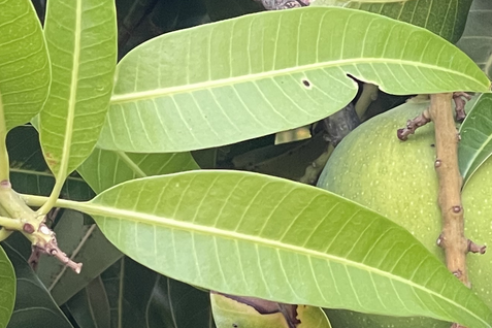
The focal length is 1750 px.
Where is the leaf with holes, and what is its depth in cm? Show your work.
Position in the image: (270, 74)
Opposite edges: (110, 105), (464, 55)
Size in the image = √((464 − 110)² + (105 − 55)²) = 358 px
True size ≈ 11.9 cm
Distance from the camera = focal length × true size ÷ size in the image = 1750 × 11.9 ÷ 358 = 58.2 cm
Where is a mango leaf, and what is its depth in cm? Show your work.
Position in the image: (283, 247)
Opposite edges: (78, 205), (484, 304)
Size in the image = √((484 − 78)² + (304 − 205)²) = 418 px
True size ≈ 13.4 cm
Distance from the camera = focal length × true size ÷ size in the image = 1750 × 13.4 ÷ 418 = 56.1 cm
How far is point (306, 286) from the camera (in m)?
0.558
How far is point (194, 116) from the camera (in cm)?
57.8
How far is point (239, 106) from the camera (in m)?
0.580
